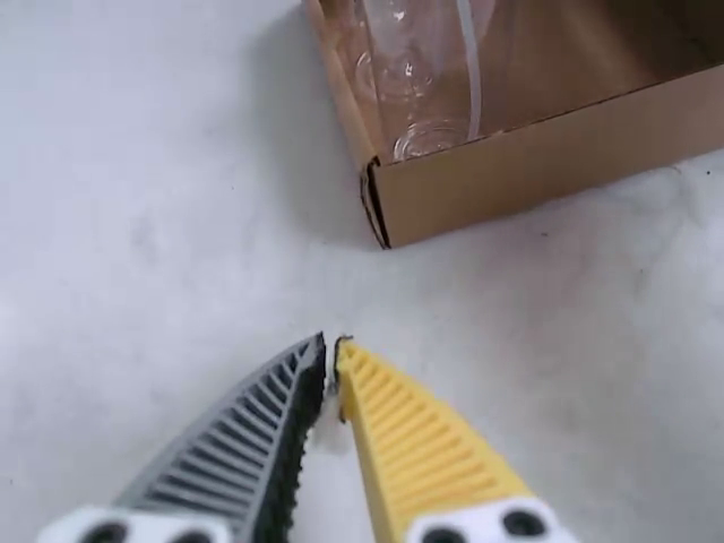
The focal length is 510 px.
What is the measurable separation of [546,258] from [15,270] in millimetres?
213

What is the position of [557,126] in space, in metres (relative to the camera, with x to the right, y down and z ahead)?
(0.058, -0.044, 0.153)

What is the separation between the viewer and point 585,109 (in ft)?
0.490

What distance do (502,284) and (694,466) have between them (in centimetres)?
7.6

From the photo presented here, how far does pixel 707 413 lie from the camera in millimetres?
149

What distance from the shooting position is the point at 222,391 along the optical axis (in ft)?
0.576

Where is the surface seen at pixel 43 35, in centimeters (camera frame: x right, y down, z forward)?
(-18.4, -13.7, 29.2)

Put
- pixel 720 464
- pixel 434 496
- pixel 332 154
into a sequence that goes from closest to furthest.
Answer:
pixel 434 496, pixel 720 464, pixel 332 154

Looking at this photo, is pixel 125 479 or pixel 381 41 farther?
pixel 381 41

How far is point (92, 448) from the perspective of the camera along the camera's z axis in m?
0.173

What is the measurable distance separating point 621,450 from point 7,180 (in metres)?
0.277

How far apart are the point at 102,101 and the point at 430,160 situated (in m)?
0.192

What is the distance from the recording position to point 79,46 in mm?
282

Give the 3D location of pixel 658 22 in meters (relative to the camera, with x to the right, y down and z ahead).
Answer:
(0.124, -0.105, 0.214)

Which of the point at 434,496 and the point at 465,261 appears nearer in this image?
the point at 434,496

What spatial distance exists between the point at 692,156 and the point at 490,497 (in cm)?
16.4

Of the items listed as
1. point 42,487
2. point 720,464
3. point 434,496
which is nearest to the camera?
point 434,496

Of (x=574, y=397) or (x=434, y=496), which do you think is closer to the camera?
(x=434, y=496)

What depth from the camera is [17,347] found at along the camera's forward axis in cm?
19.6

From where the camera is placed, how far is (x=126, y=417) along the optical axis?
17.6cm

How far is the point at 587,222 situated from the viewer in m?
0.184

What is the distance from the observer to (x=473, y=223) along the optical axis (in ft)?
0.616

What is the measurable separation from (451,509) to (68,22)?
336 millimetres
